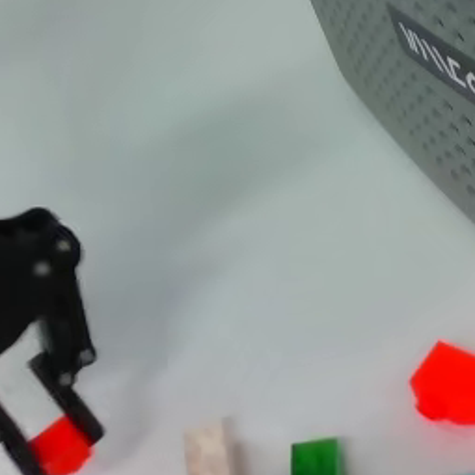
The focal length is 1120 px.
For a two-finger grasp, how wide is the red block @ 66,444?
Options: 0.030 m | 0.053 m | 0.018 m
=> 0.018 m
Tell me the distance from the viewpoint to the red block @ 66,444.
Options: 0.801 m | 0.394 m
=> 0.394 m
